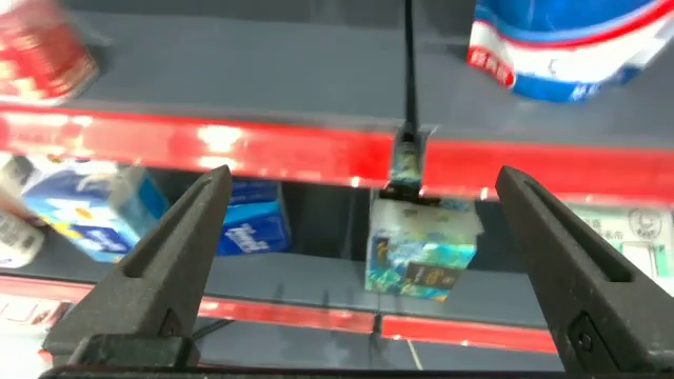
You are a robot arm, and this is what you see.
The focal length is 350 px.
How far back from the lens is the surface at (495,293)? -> 560 millimetres
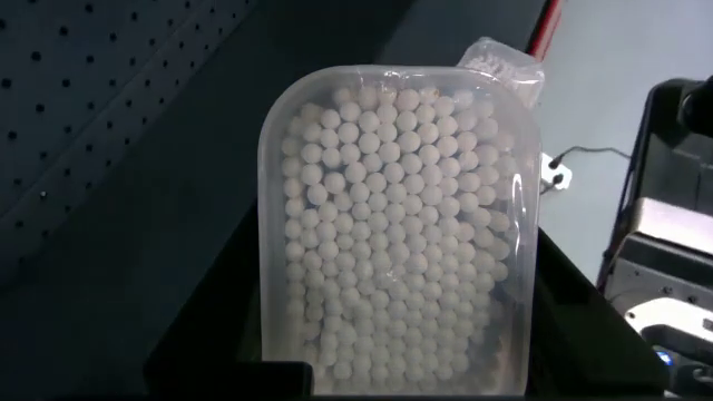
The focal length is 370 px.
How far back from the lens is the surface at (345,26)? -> 400 millimetres
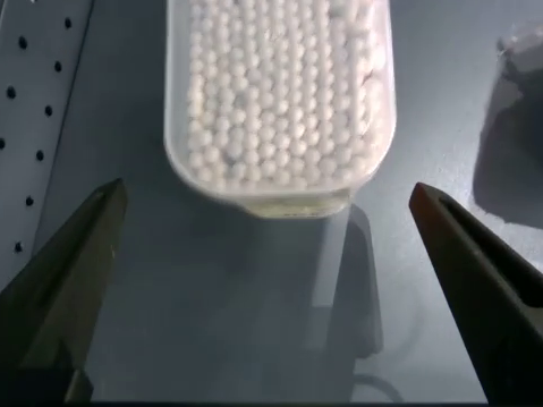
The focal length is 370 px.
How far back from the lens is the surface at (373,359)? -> 170 millimetres
